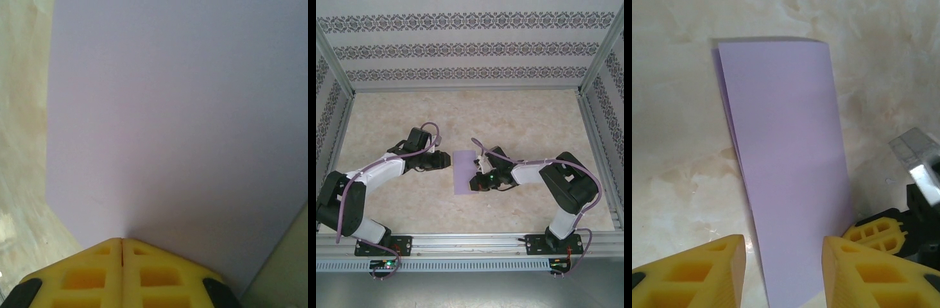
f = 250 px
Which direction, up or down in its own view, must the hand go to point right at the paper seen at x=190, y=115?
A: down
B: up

B

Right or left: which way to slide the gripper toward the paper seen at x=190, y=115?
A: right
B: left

A

